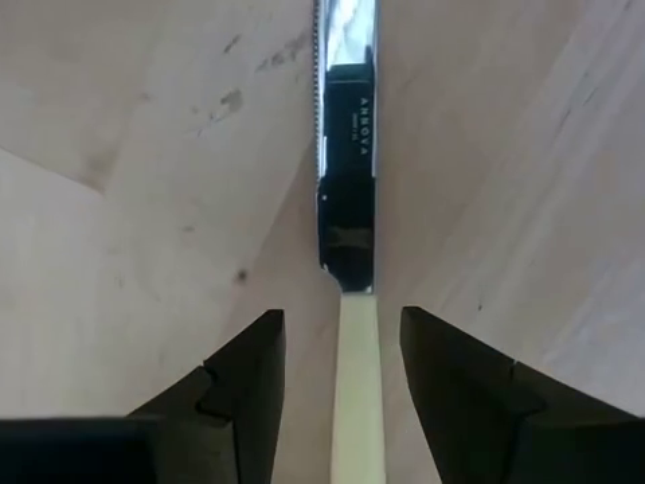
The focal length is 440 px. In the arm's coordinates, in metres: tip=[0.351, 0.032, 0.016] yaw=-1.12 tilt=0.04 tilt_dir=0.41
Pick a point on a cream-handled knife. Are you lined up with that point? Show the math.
Cream-handled knife: pixel (351, 202)
Going straight down, the gripper lands at: (334, 297)
Gap right in the picture ≈ 0.004 m
Gap up in the picture ≈ 0.028 m
Picture right, in the arm's axes = (cos(yaw), sin(yaw)) = (cos(-1.12), sin(-1.12)) = (0.436, -0.900)
Picture up, in the arm's axes = (-sin(yaw), cos(yaw)) = (0.900, 0.436)
Move = gap right * picture right + gap up * picture up = 0.004 * (0.436, -0.900) + 0.028 * (0.900, 0.436) = (0.027, 0.009) m
Target = tip + move = (0.351, 0.032) + (0.027, 0.009) = (0.378, 0.041) m
Distance to move = sqrt(0.027^2 + 0.009^2) = 0.028 m
Lined up (within 0.02 m)? 0.028 >= 0.02, so no
